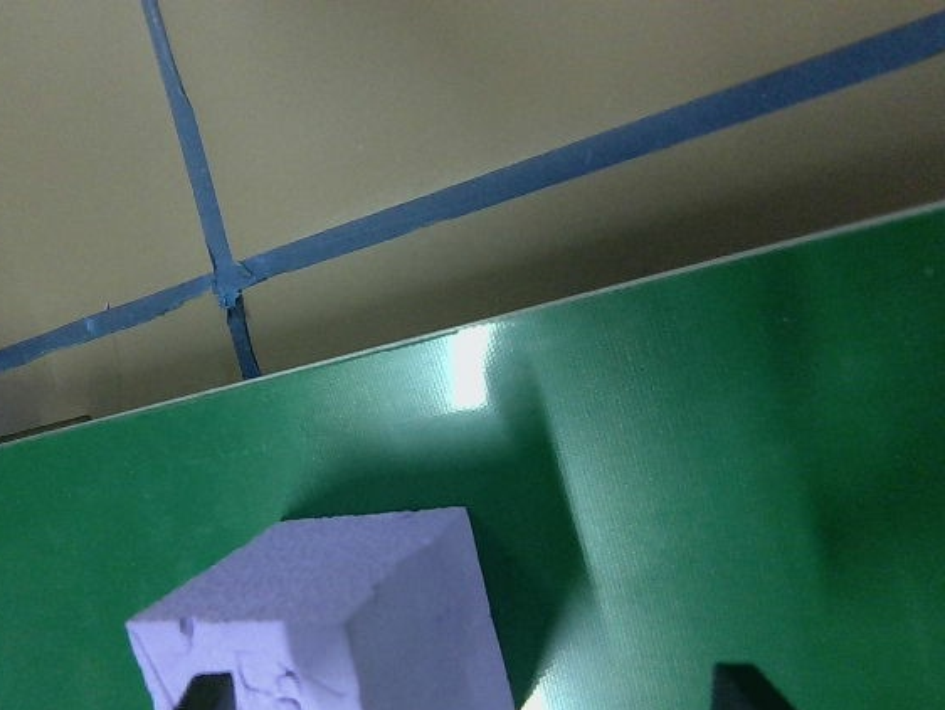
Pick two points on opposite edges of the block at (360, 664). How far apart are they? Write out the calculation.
Physical span ≈ 8.5 cm
Edges: (144, 682), (500, 653)
Span in pixels = √((500 - 144)² + (682 - 653)²) = 357 px
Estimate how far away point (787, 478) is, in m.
0.161
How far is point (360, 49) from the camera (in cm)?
26.2
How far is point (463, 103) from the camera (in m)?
0.249
